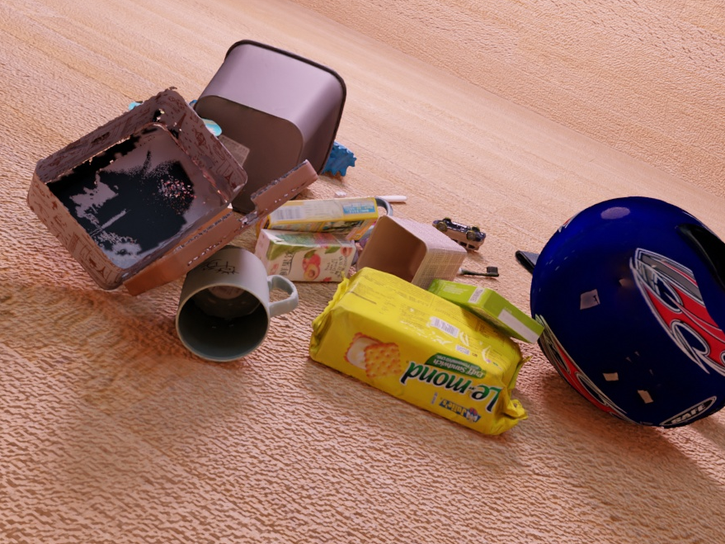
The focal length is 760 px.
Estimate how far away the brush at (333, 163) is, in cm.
133.6
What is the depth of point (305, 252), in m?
0.906
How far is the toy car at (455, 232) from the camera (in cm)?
124.5
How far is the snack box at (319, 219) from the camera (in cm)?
95.8
